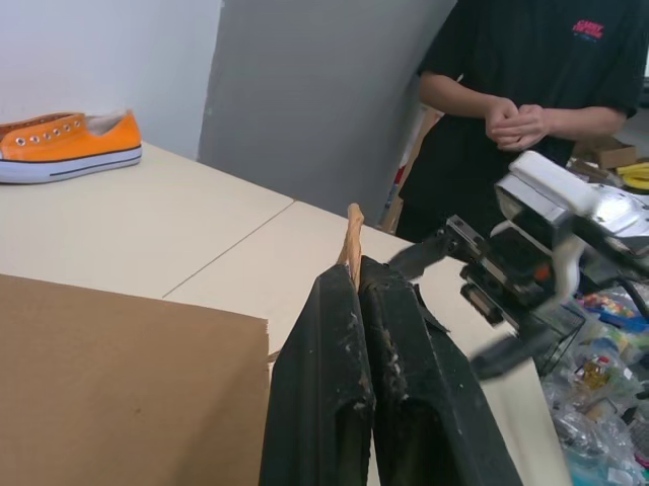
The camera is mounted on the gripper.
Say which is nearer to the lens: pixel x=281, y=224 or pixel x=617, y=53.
pixel x=281, y=224
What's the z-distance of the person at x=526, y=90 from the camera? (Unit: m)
approximately 0.862 m
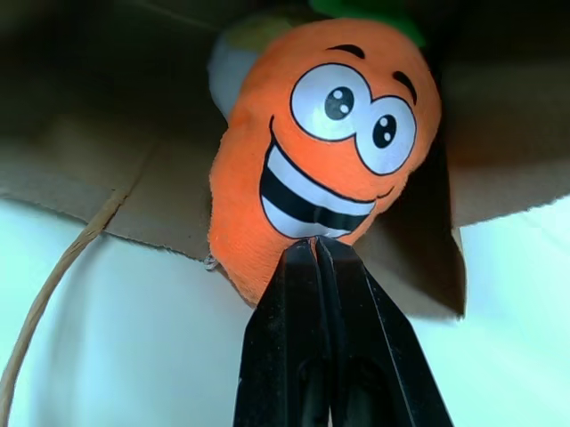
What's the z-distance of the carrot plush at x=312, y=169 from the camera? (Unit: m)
approximately 0.102 m
